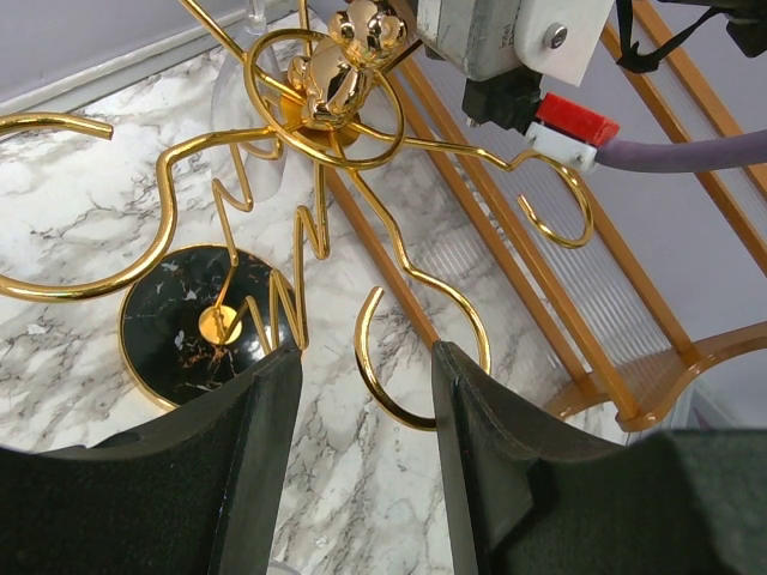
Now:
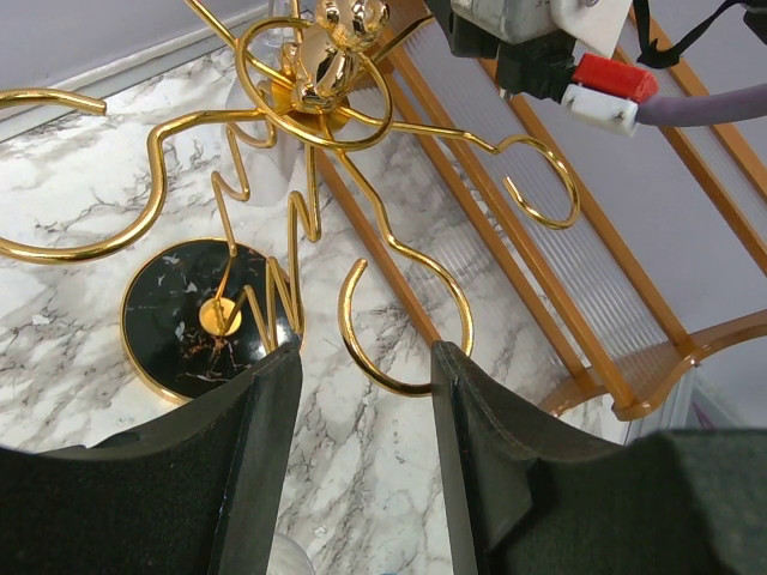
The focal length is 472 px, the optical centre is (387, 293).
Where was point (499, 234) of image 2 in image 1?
[501, 236]
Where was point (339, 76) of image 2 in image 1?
[352, 92]
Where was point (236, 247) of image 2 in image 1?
[237, 255]
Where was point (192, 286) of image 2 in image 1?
[191, 294]
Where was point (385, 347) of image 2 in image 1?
[386, 354]
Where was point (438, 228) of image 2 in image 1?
[440, 231]
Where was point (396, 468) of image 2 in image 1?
[397, 477]
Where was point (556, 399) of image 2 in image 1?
[558, 405]
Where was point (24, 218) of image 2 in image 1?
[19, 224]
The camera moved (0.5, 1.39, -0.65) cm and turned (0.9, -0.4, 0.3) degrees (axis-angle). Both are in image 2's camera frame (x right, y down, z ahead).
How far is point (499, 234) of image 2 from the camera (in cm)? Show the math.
Match in image 1: (501, 236)
Lens distortion: small
Without the rotation = (501, 236) rotated by (-0.9, 0.4, -0.3) degrees = (504, 243)
Shift in y = 243 - 234 = 9 px, too small to triangulate
Depth ≈ 61.3 cm
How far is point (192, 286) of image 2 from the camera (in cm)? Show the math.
Match in image 1: (191, 294)
Lens distortion: small
Without the rotation = (191, 294) rotated by (-0.9, 0.4, -0.3) degrees = (195, 302)
Shift in y = 302 - 286 = 16 px
Pixels from centre = 302 - 293 = 9 px
Depth = (focal length · move down - pixels from centre · move ahead) / shift = (472 · 1.39 - 9 · (-0.65)) / 16 = (656.08 - (-5.85)) / 16 = 661.93 / 16 = 41.4 cm
